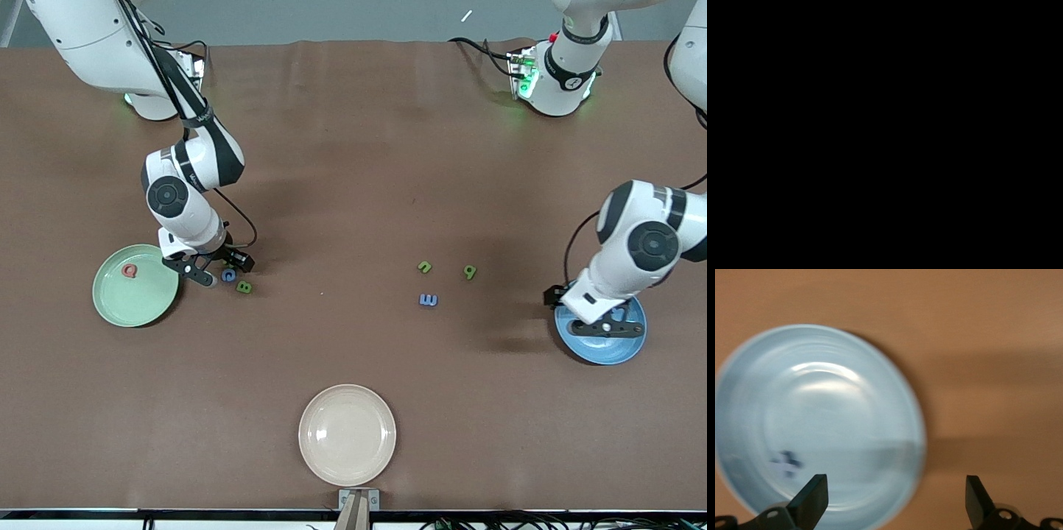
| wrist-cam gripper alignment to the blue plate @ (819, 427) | 7.9 cm left, then 2.9 cm up |
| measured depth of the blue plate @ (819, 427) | 22.8 cm |
